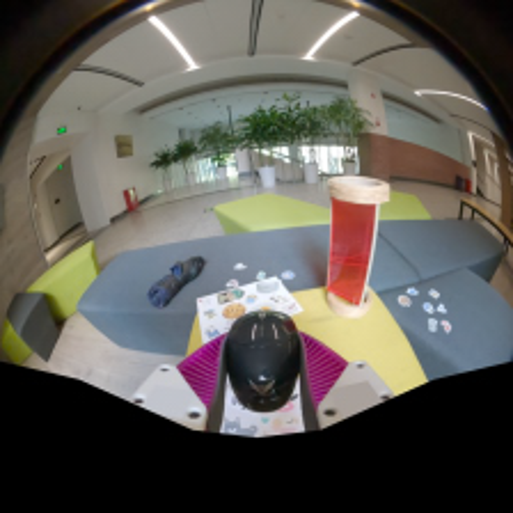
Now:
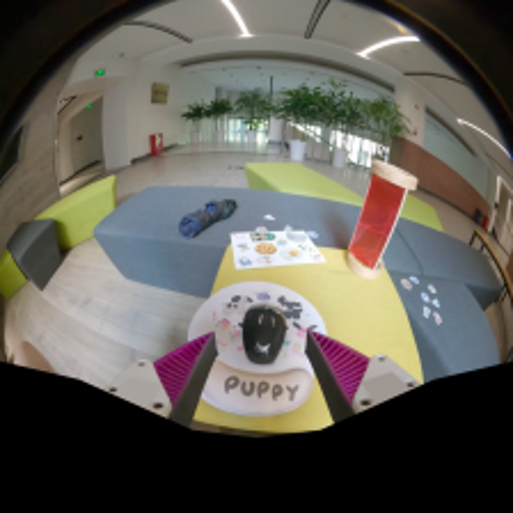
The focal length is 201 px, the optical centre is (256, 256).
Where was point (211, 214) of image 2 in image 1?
[178, 278]
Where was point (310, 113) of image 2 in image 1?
[271, 135]
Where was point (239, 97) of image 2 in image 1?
[201, 135]
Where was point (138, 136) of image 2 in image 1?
[112, 193]
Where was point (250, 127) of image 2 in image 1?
[218, 163]
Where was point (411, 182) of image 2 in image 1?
[380, 192]
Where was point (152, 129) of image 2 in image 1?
[124, 184]
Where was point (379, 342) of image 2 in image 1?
hidden
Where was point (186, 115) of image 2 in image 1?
[155, 164]
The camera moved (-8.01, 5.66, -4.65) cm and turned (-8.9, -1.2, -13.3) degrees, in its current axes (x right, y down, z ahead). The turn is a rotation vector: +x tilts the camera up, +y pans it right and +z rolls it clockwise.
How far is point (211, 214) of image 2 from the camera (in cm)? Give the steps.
In image 1: (178, 278)
Lens distortion: too large to triangulate
Depth by eye ~ 63.1 cm
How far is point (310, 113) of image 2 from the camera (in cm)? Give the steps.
In image 1: (271, 135)
Lens distortion: too large to triangulate
Depth by eye ~ 297.1 cm
